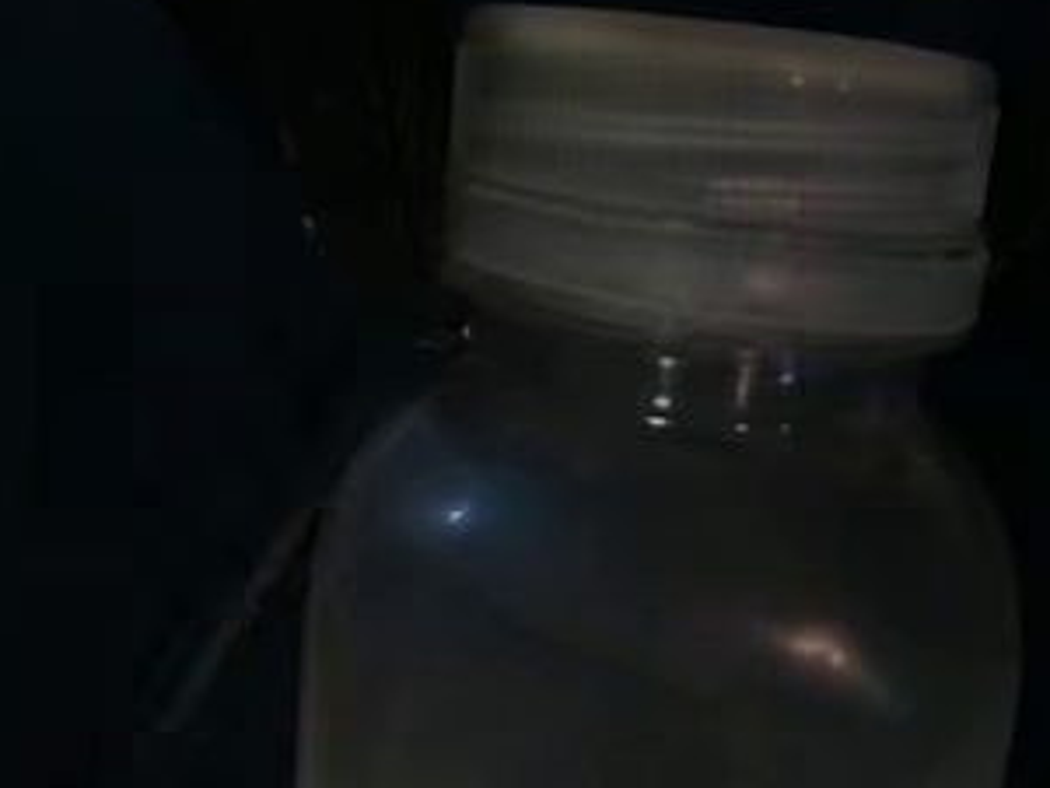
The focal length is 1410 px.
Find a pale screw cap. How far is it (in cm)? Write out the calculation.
Location: (722, 176)
Endpoints: (448, 162), (981, 211)
Apparent span = sqrt((981 - 448)**2 + (211 - 162)**2) = 535 px
Physical span ~ 3.3 cm
Distance = focal length * physical span / apparent span = 1410 * 3.3 / 535 = 8.7 cm
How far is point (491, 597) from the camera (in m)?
0.095
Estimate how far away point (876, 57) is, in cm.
8.1
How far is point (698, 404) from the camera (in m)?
0.089
